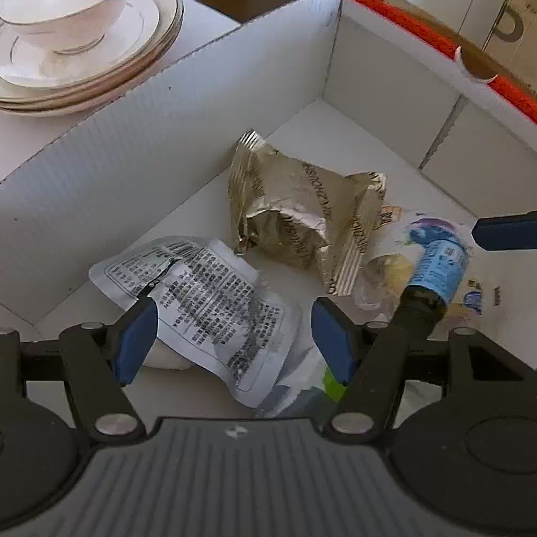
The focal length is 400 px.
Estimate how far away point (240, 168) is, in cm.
25.3
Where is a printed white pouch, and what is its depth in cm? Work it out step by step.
Pixel: (207, 302)
Edge pixels: (174, 351), (247, 263)
Size in the image = sqrt((247 - 174)^2 + (351 - 263)^2) = 114 px
Physical size: about 6.0 cm
Depth = focal length * physical size / size in the image = 400 * 6.0 / 114 = 21.1 cm
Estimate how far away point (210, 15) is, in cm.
38.1
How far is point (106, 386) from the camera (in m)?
0.072
